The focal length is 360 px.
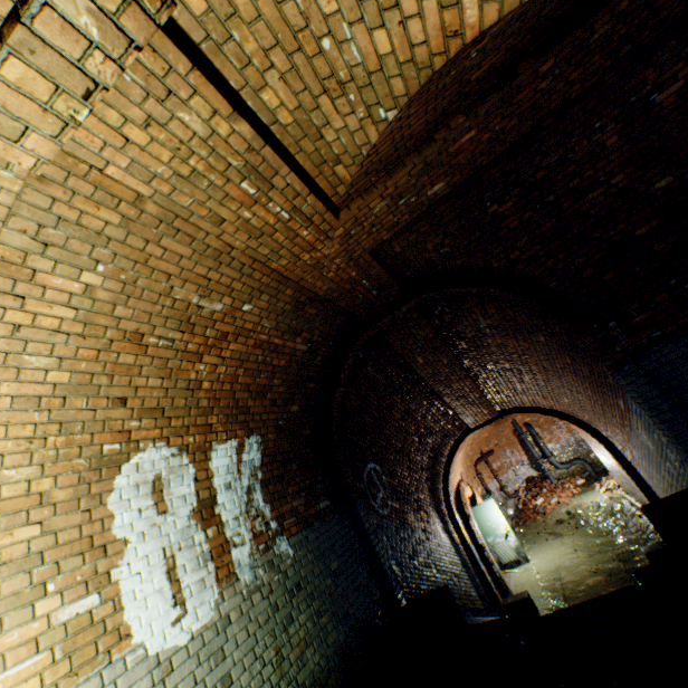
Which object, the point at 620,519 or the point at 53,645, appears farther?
the point at 620,519

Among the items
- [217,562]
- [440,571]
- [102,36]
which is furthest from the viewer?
[440,571]

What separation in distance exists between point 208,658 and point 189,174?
12.1 ft

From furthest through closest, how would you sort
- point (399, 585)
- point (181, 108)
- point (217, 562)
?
point (399, 585)
point (217, 562)
point (181, 108)

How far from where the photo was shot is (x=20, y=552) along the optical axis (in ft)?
7.25

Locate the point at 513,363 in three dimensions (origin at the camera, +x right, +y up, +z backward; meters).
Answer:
(3.61, -0.42, -7.67)

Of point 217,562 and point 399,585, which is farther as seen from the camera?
point 399,585

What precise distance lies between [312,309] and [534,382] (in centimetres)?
591

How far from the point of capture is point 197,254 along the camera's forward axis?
3.06m

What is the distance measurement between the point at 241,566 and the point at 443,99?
4616mm

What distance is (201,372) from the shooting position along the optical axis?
12.1 feet

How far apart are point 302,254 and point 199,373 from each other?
1.62 meters

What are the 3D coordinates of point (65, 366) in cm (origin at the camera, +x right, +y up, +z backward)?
(-201, -17, -255)

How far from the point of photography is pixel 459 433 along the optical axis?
32.4ft

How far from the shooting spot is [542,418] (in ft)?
57.5

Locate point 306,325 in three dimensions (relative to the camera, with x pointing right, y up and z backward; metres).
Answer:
(-0.53, 0.26, -5.02)

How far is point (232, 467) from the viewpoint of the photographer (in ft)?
13.3

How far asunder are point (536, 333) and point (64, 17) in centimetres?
679

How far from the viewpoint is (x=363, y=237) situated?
3901 millimetres

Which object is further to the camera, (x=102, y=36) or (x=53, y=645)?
(x=53, y=645)

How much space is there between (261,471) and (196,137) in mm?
3668

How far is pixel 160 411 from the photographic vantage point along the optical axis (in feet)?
10.8

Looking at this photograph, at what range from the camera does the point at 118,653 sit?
239 cm
